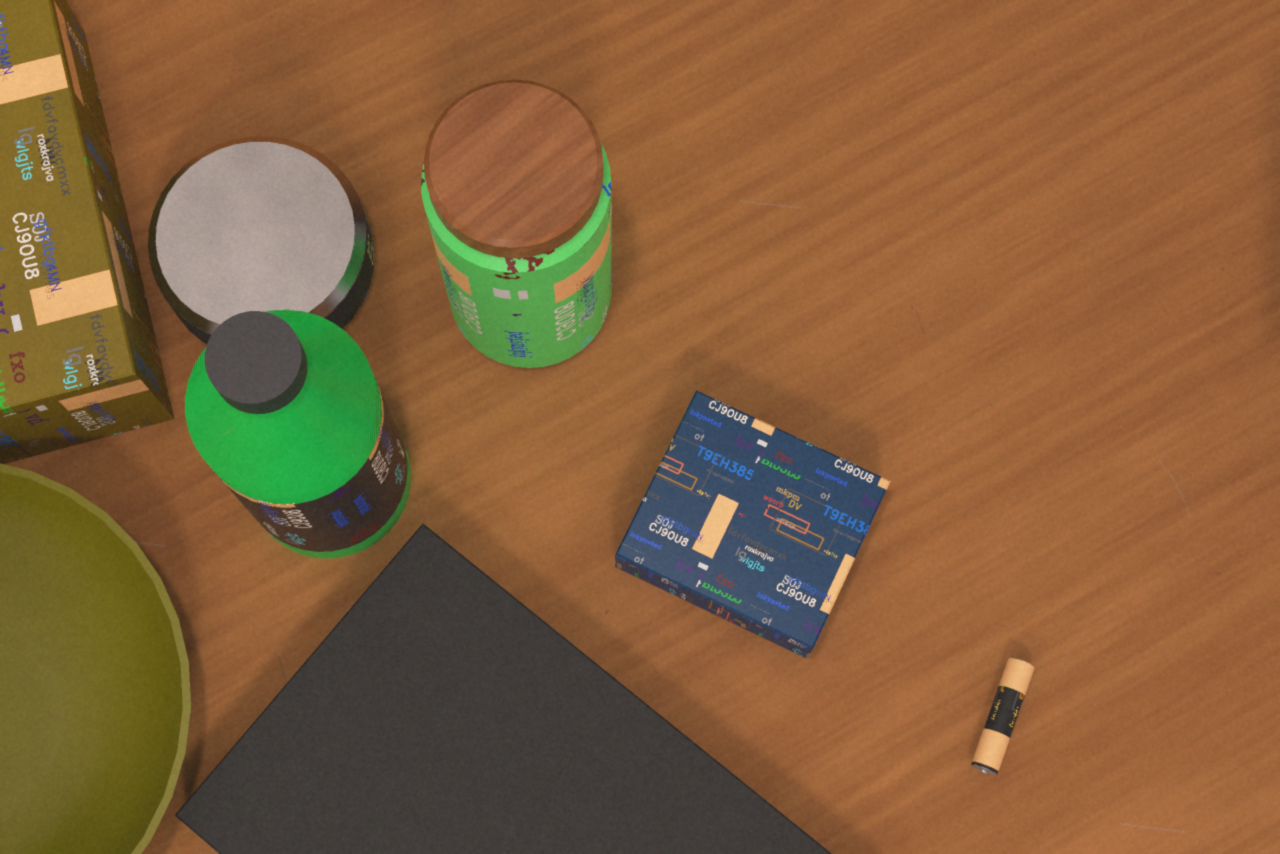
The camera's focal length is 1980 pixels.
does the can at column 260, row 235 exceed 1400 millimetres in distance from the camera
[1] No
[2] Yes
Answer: 1
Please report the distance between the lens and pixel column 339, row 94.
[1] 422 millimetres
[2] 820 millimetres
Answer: 2
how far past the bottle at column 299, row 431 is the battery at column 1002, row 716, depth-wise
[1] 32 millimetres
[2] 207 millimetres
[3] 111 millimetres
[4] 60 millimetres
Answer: 3
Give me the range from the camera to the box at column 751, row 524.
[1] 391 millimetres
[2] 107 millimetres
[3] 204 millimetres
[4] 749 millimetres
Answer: 4
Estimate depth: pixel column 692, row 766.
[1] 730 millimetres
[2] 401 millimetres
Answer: 1
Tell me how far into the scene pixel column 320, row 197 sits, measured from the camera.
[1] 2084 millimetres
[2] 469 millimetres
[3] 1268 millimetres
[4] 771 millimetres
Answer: 4
